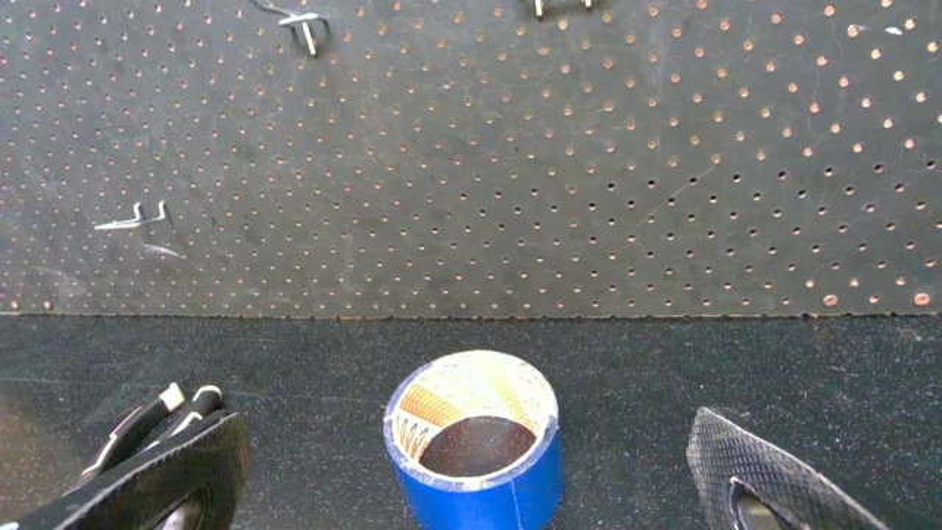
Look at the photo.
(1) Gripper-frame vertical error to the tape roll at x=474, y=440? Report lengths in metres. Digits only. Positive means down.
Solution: 0.154
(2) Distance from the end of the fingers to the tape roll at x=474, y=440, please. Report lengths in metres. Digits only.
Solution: 0.203
